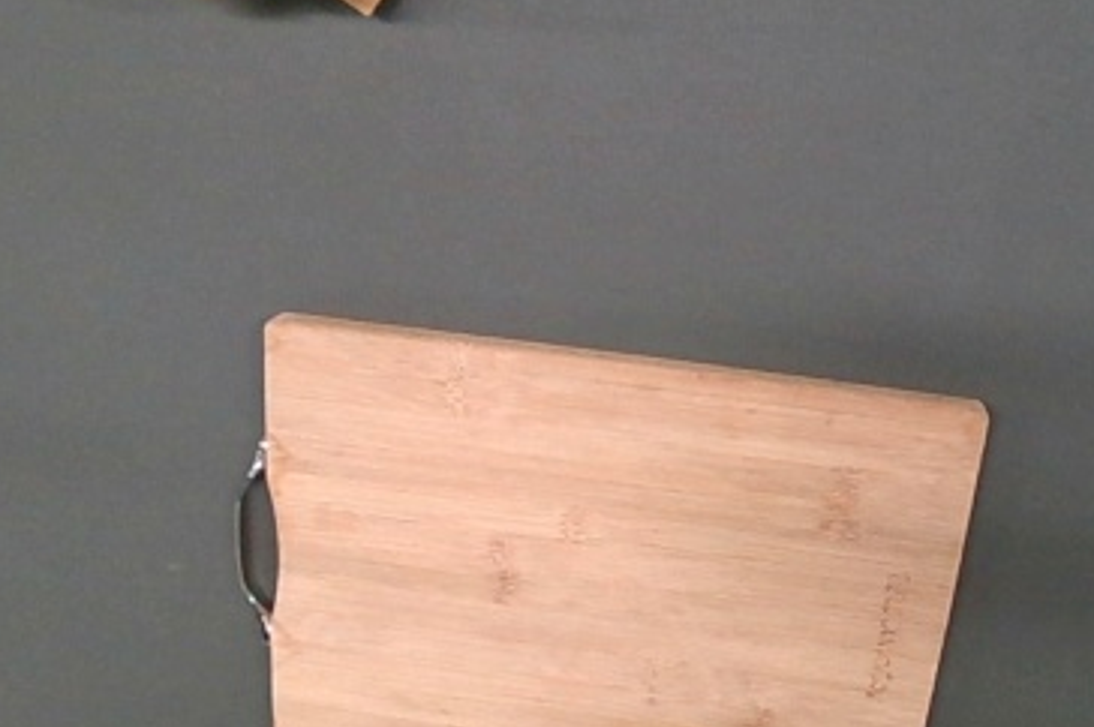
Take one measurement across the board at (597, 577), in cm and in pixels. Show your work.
Real size ≈ 32.5 cm
Endpoints: (277, 535), (944, 624)
Apparent size = √((944 − 277)² + (624 − 535)²) = 673 px
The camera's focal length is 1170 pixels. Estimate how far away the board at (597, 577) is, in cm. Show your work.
Distance from the camera = focal length × real size ÷ apparent size = 1170 × 32.5 ÷ 673 = 56.5 cm
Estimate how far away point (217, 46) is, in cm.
50.7
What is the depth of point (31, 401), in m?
0.572
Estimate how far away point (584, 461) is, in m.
0.540
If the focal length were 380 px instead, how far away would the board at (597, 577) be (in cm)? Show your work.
Distance from the camera = focal length × real size ÷ apparent size = 380 × 32.5 ÷ 673 = 18.4 cm
